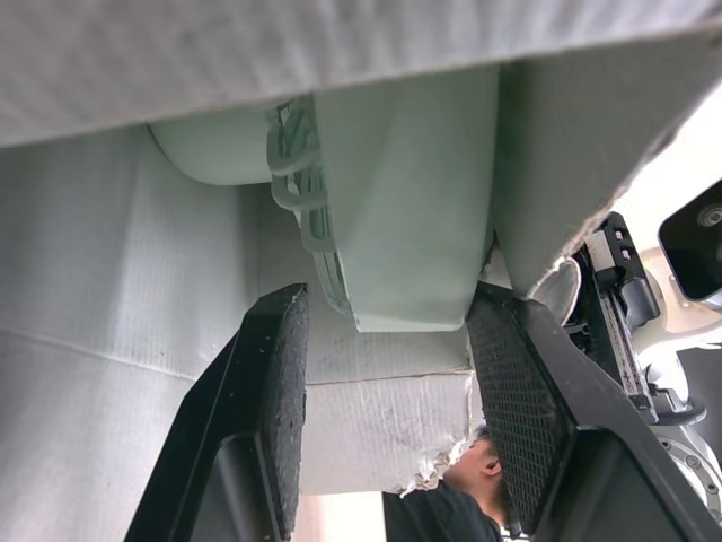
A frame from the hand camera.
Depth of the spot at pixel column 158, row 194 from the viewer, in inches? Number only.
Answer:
4.6
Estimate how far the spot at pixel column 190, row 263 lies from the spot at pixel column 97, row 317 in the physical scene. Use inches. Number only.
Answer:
1.5
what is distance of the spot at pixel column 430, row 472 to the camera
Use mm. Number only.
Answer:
175
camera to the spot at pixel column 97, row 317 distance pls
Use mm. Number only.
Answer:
88
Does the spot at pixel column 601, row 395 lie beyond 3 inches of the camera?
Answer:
no
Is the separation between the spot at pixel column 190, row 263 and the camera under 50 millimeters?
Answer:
no
